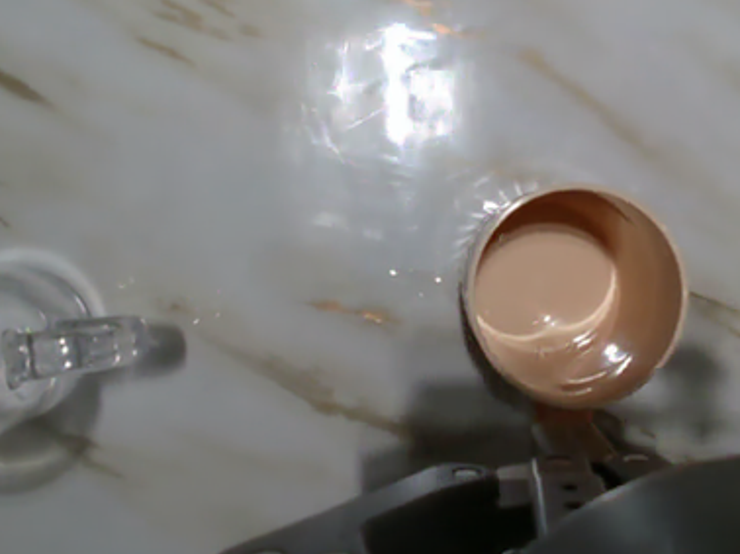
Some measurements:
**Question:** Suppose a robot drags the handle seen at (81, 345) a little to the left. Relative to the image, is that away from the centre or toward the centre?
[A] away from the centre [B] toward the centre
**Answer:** A

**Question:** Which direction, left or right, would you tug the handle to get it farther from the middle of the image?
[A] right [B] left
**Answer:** B

